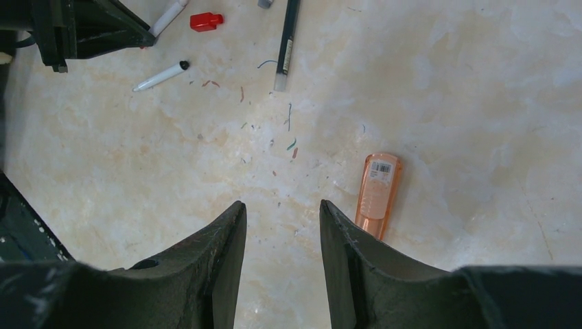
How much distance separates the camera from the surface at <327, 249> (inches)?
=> 4.7 in, roughly.
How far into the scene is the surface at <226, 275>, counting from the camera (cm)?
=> Estimated at 9.7 cm.
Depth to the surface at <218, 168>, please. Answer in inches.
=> The camera is 11.7 in from the surface at <218, 168>.
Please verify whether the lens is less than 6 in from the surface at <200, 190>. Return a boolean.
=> false
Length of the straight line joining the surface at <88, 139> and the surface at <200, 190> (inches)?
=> I get 7.8 in.
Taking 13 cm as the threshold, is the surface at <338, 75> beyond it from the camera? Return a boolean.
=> true
